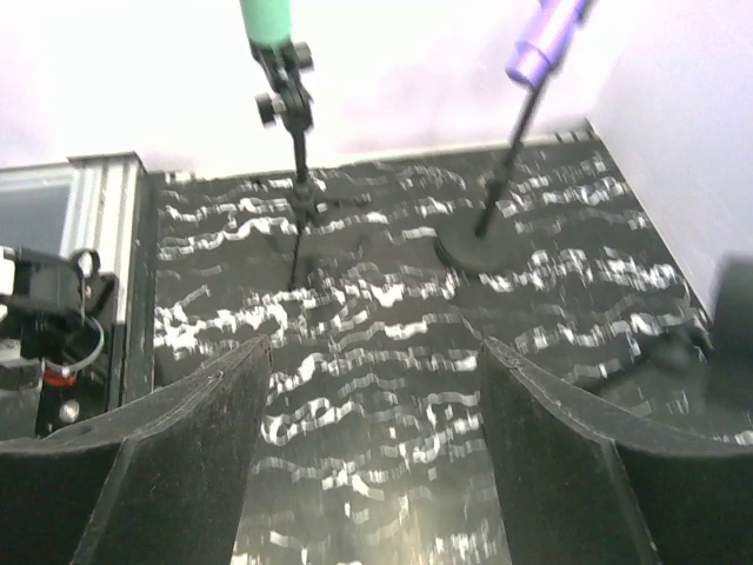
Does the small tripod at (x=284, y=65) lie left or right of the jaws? Left
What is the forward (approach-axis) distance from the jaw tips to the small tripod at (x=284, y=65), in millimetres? 224 mm
